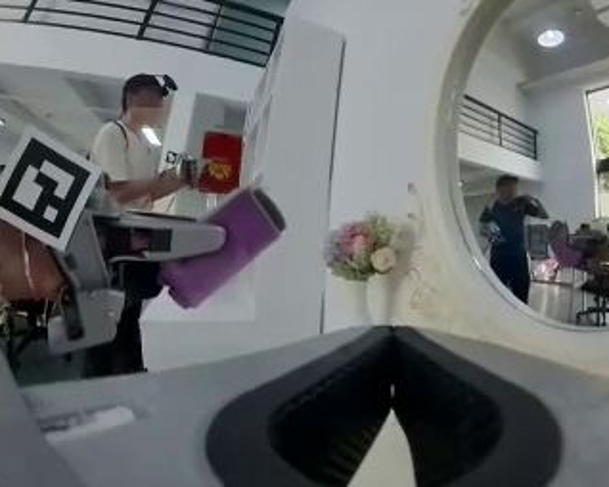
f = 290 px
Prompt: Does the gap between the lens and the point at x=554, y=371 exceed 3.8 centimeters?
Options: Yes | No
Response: Yes

